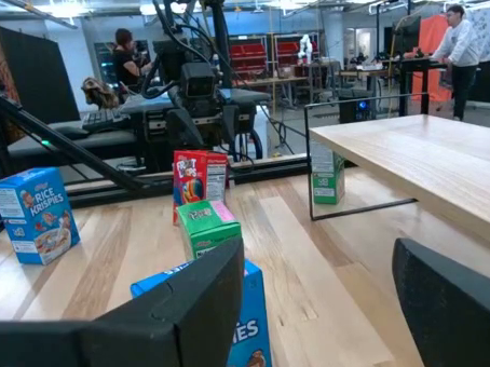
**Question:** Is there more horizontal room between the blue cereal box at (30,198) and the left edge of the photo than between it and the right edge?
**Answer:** no

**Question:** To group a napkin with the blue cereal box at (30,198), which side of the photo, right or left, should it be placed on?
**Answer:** left

